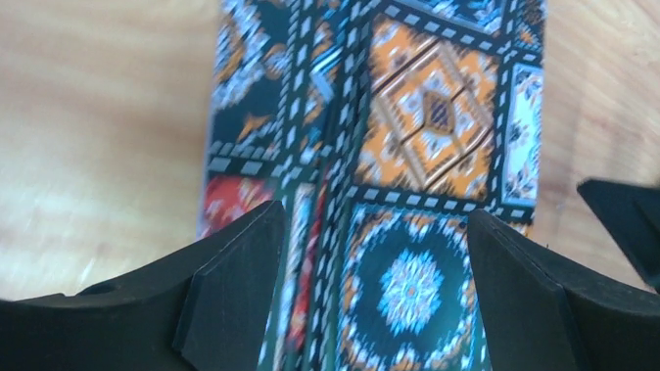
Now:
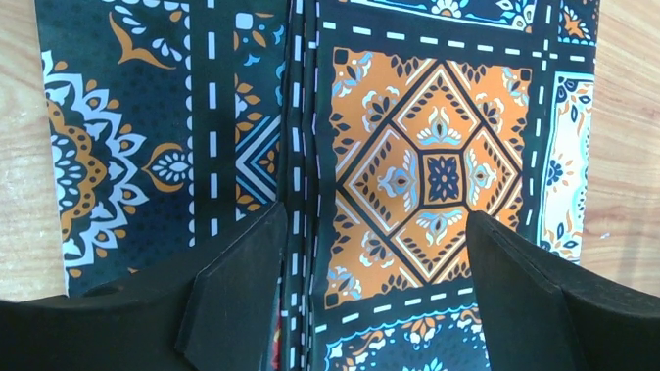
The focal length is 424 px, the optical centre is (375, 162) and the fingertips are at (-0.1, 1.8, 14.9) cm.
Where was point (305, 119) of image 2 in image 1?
[357, 52]
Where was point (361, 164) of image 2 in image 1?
[388, 88]
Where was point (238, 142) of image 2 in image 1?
[315, 58]
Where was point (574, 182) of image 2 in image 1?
[529, 142]
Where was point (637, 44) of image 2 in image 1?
[578, 68]
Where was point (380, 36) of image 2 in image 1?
[404, 15]
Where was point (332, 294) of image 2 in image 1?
[360, 173]
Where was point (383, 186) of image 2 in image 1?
[401, 103]
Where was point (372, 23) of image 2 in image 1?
[400, 6]
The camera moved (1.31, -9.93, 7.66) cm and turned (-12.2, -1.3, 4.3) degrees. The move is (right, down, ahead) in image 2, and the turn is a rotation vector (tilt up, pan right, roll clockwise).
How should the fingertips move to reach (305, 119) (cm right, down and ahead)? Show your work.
In image 1: (357, 52)
Lens distortion: small
Without the rotation = (357, 52) rotated by (12.2, 1.3, -4.3) degrees = (353, -50)
Parallax in y = -50 - 119 = -169 px
Pixels from centre = -50 - 162 = -212 px
Depth = (focal length * move down - pixels from centre * move ahead) / parallax = (424 * (-9.93) - (-212) * 7.66) / (-169) = (-4210.32 - (-1623.92)) / (-169) = -2586.4 / (-169) = 15.3 cm
Right of the camera = (x - centre x) * depth / focal length = (305 - 375) * 15.3 / 424 = -2.5 cm
Down from the camera = (y - centre y) * depth / focal length = (119 - 162) * 15.3 / 424 = -1.6 cm
From the fingertips = (right, down, depth) - fingertips = (-2.5, -1.6, 15.3) - (-0.1, 1.8, 14.9) = (-2.4, -3.4, 0.4) cm
Between the fingers? no
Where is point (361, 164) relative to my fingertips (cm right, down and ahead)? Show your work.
In image 1: (388, 88)
Lens distortion: small
Without the rotation = (388, 88) rotated by (12.2, 1.3, -4.3) degrees = (389, -11)
Parallax in y = -11 - 164 = -175 px
Pixels from centre = -11 - 162 = -173 px
Depth = (focal length * move down - pixels from centre * move ahead) / parallax = (424 * (-9.93) - (-173) * 7.66) / (-175) = (-4210.32 - (-1325.18)) / (-175) = -2885.14 / (-175) = 16.5 cm
Right of the camera = (x - centre x) * depth / focal length = (361 - 375) * 16.5 / 424 = -0.5 cm
Down from the camera = (y - centre y) * depth / focal length = (164 - 162) * 16.5 / 424 = 0.1 cm
From the fingertips = (right, down, depth) - fingertips = (-0.5, 0.1, 16.5) - (-0.1, 1.8, 14.9) = (-0.4, -1.7, 1.6) cm
Between the fingers? no
